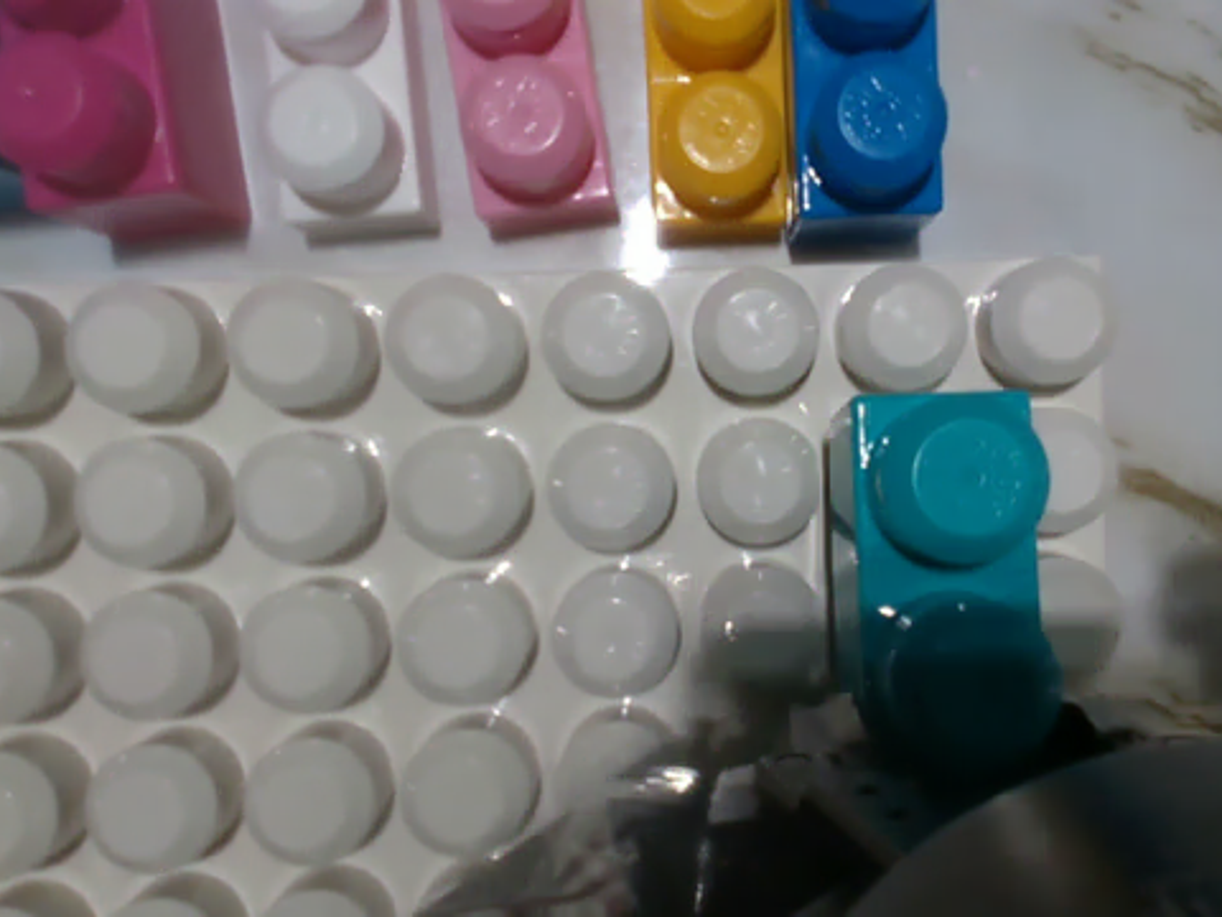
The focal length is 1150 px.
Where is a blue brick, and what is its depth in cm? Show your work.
Position in the image: (866, 92)
Edges: (795, 122), (945, 122)
Apparent size = 945 - 795 = 150 px
True size ≈ 3.2 cm
Depth = focal length * true size / apparent size = 1150 * 3.2 / 150 = 24.5 cm
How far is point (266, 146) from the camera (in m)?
0.239
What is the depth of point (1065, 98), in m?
0.283
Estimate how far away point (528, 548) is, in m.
0.252
